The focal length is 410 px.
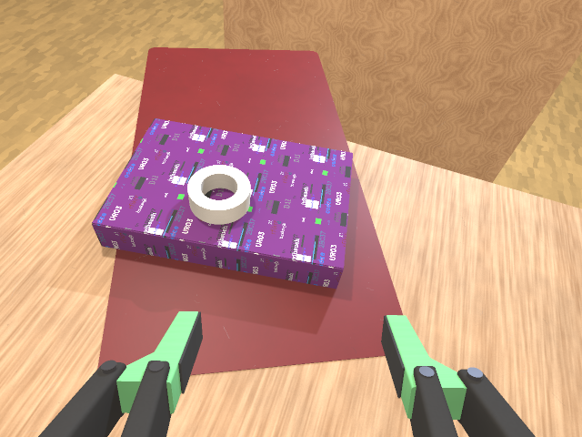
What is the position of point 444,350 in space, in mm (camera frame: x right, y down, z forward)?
(126, 108, 338)

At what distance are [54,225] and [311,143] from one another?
28.2 cm

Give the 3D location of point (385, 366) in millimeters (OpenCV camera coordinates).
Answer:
(75, 117, 324)

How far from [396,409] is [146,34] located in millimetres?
1929

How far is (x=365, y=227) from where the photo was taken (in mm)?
411

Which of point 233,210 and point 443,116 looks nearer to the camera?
point 233,210

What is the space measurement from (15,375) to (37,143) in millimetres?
256

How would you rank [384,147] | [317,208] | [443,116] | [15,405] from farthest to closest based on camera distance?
[384,147], [443,116], [317,208], [15,405]

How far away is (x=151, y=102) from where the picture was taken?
0.51 meters

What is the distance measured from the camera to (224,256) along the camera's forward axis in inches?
13.78

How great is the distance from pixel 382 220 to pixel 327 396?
186mm

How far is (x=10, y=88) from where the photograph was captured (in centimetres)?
148.6

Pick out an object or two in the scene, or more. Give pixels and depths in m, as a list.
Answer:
- book (275, 220): 0.363 m

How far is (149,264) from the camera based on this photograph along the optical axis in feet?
1.18

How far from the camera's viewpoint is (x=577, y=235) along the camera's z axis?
433mm

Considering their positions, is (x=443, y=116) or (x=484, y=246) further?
(x=443, y=116)

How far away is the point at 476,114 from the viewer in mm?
799

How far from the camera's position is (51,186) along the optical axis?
1.335ft
